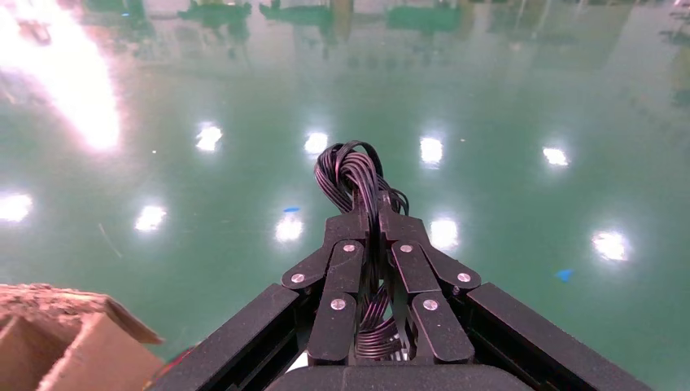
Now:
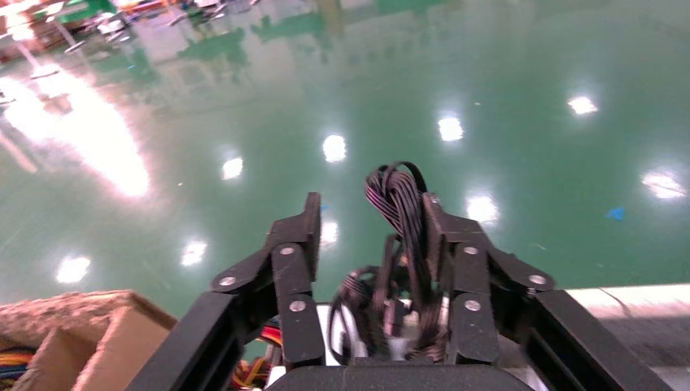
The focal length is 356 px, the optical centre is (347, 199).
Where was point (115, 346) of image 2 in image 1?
[83, 354]
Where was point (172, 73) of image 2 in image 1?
[167, 31]
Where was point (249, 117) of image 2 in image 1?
[238, 97]
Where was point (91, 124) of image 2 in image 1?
[68, 64]
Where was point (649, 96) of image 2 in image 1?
[614, 166]
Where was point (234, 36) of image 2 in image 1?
[241, 10]
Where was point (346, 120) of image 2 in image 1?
[333, 122]
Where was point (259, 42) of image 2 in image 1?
[265, 23]
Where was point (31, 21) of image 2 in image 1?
out of view
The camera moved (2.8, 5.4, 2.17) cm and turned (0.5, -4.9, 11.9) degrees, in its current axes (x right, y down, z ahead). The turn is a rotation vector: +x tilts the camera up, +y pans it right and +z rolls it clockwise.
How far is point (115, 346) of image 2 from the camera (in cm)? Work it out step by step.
Same point in image 1: (83, 354)
Lens distortion: small
With the camera's turn undone = (83, 354) rotated by (-0.5, 4.9, -11.9) degrees = (161, 395)
Disparity in y = 395 - 346 = 49 px
Pixels from centre = 395 - 199 = 196 px
Depth = (focal length * move down - pixels from centre * move ahead) / disparity = (356 * 5.4 - 196 * 2.17) / 49 = (1922.4 - 425.32) / 49 = 1497.08 / 49 = 30.6 cm
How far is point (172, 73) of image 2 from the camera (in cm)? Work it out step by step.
Same point in image 1: (167, 31)
Lens distortion: small
With the camera's turn undone = (167, 31) rotated by (-0.5, 4.9, -11.9) degrees = (176, 77)
Disparity in x = 176 - 172 = 4 px, too small to triangulate
Depth: about 431.8 cm
